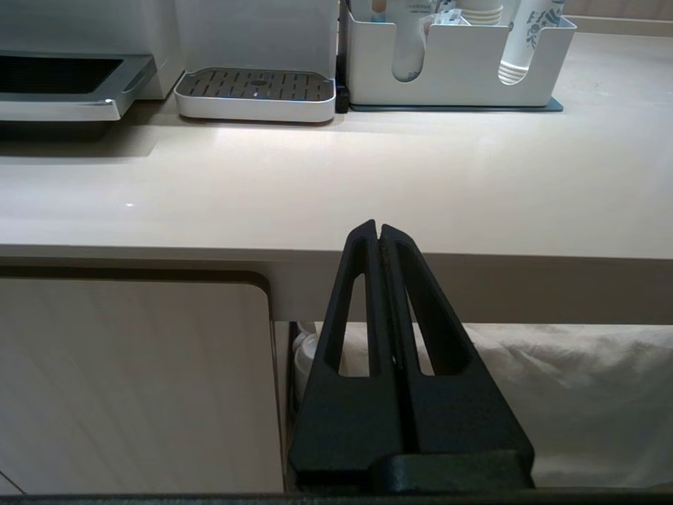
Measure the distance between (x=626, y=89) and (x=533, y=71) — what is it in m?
0.225

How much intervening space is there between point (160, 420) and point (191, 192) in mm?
301

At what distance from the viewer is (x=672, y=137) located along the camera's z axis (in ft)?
1.921

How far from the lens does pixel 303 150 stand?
1.666ft

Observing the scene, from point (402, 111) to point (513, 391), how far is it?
47.7cm

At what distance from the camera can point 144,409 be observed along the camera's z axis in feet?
1.769

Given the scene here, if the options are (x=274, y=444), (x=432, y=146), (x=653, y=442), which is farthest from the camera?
(x=653, y=442)

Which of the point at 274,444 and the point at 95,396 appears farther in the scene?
the point at 274,444

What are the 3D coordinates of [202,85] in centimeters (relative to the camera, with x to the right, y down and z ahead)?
(-16.3, -20.3, 55.5)

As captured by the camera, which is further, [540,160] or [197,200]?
[540,160]

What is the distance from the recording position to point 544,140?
1.824 ft

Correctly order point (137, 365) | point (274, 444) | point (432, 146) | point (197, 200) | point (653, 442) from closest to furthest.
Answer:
point (197, 200) → point (137, 365) → point (432, 146) → point (274, 444) → point (653, 442)

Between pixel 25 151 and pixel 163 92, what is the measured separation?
0.557 feet

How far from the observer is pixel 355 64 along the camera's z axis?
22.04 inches

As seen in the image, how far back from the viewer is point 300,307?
17.32 inches

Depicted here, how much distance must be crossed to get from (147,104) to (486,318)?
47.4 centimetres

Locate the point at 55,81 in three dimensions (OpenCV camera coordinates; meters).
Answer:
(-0.293, -0.177, 0.474)

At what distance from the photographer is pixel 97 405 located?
53.2 centimetres

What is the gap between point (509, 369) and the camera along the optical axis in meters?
0.721

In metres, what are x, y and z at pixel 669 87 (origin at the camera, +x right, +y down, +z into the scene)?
(0.528, -0.262, 0.719)

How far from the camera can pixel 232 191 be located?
1.446ft

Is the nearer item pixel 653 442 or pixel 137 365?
pixel 137 365

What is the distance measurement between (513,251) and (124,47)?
47.9 centimetres
